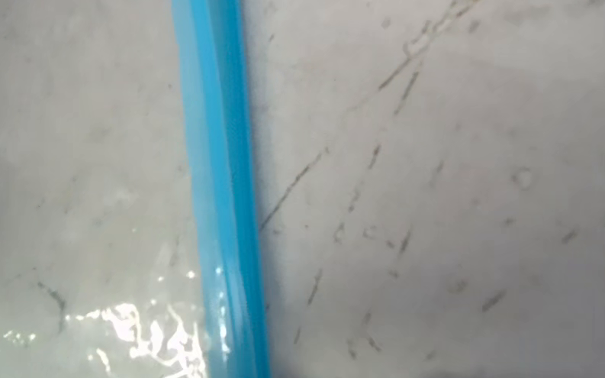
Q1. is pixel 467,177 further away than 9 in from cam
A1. no

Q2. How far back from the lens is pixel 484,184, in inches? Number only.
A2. 3.8

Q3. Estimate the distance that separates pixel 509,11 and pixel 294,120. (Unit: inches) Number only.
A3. 1.8

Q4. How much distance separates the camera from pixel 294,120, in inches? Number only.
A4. 4.3

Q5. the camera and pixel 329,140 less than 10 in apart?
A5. yes

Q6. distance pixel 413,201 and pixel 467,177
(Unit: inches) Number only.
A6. 0.4

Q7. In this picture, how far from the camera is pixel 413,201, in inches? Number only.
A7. 4.0

